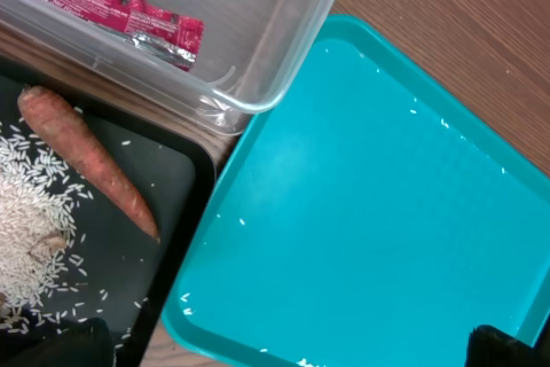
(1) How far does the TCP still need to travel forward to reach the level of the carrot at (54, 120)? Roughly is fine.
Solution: 16cm
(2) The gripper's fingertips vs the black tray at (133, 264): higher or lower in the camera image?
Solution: lower
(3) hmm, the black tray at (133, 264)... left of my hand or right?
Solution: left
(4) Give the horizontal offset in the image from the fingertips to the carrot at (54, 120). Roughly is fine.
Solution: left by 15cm
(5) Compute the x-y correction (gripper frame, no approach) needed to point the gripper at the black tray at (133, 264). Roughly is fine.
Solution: left by 12cm, down by 9cm
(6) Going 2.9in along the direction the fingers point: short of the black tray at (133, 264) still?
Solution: yes
